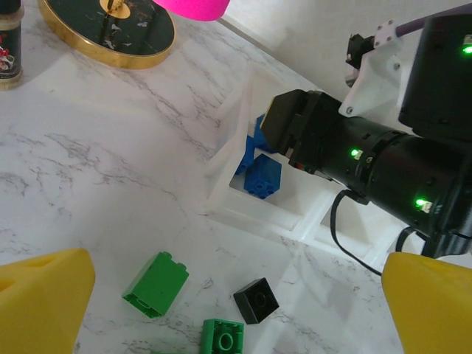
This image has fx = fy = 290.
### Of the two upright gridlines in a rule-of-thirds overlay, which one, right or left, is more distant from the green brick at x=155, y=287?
right

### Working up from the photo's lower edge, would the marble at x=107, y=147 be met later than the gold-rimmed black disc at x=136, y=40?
no

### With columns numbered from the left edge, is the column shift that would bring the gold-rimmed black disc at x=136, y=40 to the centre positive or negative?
positive

